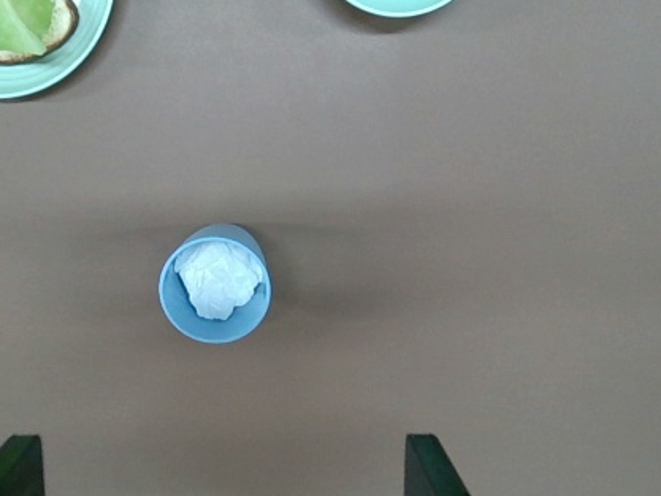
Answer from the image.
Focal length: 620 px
Which side of the frame should the arm head for if it wants to avoid the light-blue cup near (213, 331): right or left?
Right
If a hook dragged the light-blue cup horizontally until it lined up with the picture's centre, would it move left or right?
Right
